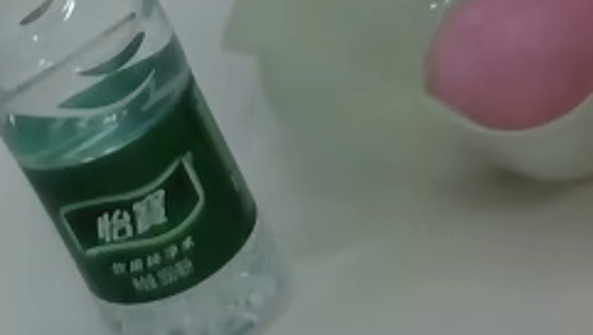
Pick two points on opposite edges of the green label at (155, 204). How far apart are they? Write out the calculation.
Actual size ~ 5.4 cm
Opposite edges: (70, 248), (232, 165)
Apparent size = sqrt((232 - 70)**2 + (248 - 165)**2) = 182 px
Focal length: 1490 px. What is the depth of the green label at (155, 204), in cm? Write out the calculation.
Distance = focal length * actual size / apparent size = 1490 * 5.4 / 182 = 44.2 cm
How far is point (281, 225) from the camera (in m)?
0.504
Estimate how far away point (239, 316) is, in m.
0.456
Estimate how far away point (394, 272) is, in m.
0.457
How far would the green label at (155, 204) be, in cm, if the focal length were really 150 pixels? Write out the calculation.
Distance = focal length * actual size / apparent size = 150 * 5.4 / 182 = 4.5 cm
